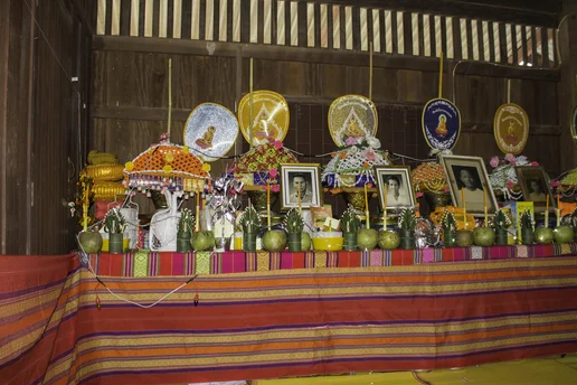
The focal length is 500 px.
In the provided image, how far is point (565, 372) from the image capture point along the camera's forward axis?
10.1 ft

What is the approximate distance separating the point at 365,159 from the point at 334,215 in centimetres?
79

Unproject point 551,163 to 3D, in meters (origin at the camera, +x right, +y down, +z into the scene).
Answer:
(2.87, -0.31, 5.38)

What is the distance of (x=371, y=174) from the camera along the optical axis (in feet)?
13.5

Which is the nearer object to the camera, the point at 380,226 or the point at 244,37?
the point at 380,226

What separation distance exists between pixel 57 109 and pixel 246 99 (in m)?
1.93

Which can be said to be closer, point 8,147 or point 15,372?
point 15,372

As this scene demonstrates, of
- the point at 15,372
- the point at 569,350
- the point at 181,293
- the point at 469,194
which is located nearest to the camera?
the point at 15,372

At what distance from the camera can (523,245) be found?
3.33 meters

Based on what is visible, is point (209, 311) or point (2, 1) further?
point (209, 311)

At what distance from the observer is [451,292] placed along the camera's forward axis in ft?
10.2

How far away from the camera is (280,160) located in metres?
4.03

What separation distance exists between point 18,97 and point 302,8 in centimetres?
330

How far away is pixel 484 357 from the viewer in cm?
314

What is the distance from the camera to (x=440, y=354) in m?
3.05

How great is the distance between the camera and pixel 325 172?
4.27 metres

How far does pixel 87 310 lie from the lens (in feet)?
8.94

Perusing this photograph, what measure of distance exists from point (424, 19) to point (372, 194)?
2183 mm

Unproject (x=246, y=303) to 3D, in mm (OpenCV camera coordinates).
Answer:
(-236, 629, 2847)

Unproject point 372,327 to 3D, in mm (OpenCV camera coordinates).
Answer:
(504, 804, 2984)

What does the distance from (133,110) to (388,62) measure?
2.51m

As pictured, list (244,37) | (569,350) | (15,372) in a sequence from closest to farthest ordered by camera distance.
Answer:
(15,372) < (569,350) < (244,37)

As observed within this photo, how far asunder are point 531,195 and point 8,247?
3.95 meters
